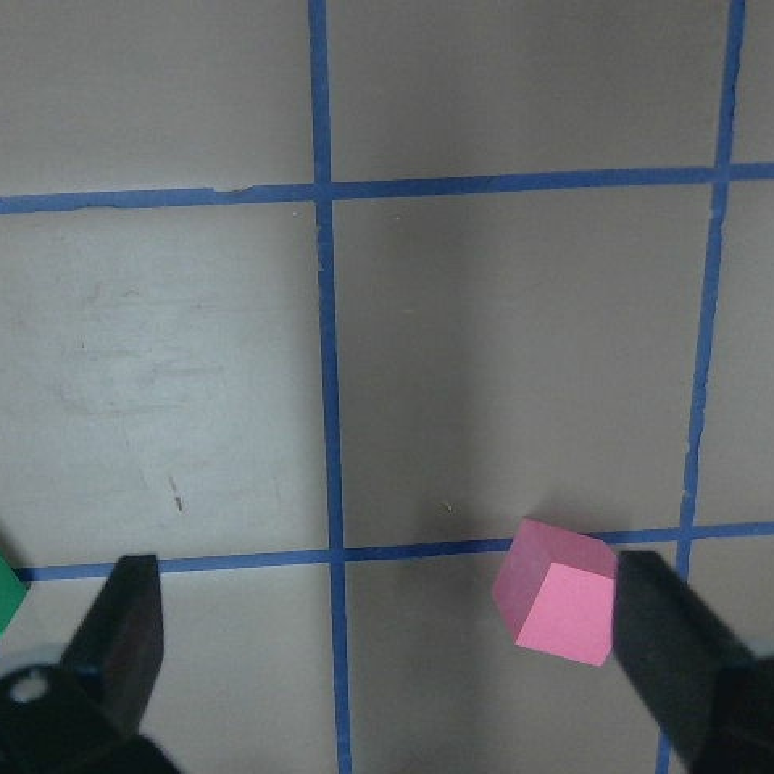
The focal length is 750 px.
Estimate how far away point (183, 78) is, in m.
0.422
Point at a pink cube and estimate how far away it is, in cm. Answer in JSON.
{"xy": [557, 576], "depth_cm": 45.3}
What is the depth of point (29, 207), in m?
0.436
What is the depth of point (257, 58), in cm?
42.1
